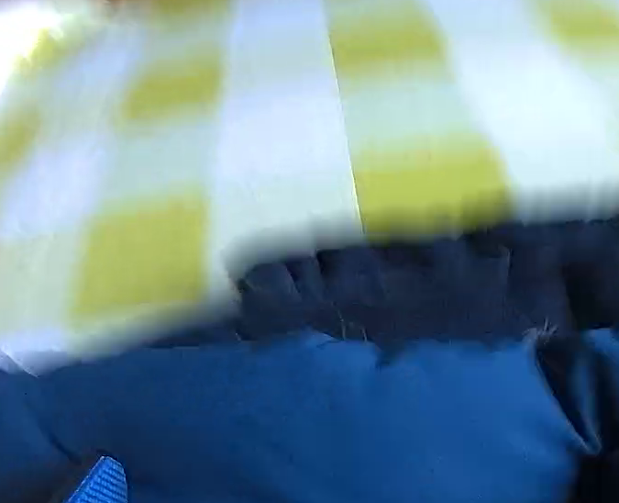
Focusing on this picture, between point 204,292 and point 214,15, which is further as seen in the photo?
point 214,15

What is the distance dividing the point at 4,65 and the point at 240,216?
0.882ft

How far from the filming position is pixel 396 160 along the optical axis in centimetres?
22.1

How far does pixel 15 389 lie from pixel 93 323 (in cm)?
7.0

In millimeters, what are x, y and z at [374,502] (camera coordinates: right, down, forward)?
(12, 48, 101)

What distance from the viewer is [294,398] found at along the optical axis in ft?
0.358

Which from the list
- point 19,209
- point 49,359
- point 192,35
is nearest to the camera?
point 49,359

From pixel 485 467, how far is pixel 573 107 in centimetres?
18.3

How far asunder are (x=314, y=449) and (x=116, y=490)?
43 mm

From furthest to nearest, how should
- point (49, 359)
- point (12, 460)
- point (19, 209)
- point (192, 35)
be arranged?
1. point (192, 35)
2. point (19, 209)
3. point (49, 359)
4. point (12, 460)

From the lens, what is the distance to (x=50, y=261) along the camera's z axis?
0.224m

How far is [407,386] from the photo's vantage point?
10.7 centimetres

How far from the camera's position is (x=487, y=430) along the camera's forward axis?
101mm

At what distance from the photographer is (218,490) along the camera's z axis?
0.108 meters

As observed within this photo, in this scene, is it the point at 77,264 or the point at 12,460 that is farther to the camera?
the point at 77,264

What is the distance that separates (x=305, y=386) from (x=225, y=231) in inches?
4.44

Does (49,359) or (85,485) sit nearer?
(85,485)

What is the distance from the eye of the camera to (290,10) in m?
0.325

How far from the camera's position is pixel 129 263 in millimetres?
213

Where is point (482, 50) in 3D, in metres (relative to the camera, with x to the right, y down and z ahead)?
(0.084, -0.102, 0.263)

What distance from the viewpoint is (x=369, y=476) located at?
101mm

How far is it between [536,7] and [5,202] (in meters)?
0.305

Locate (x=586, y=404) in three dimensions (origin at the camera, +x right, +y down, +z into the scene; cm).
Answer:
(5.5, 3.0, 10.1)
